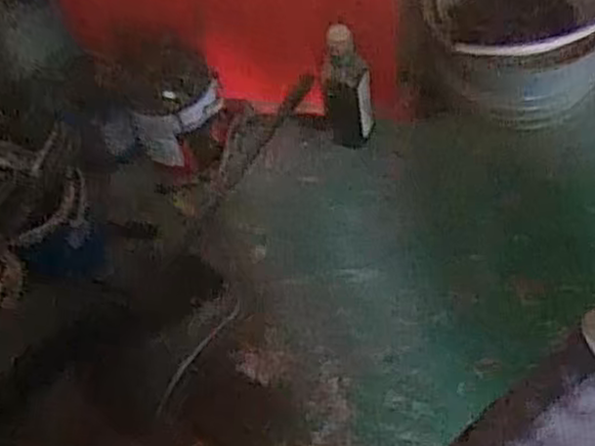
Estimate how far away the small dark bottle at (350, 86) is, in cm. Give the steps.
Endpoints: (341, 23), (350, 147)
True size ≈ 21.9 cm
Size in the image = √((350 - 341)² + (147 - 23)²) = 124 px
Focal length ≈ 720 px
Depth = focal length × true size / size in the image = 720 × 21.9 / 124 = 127.2 cm
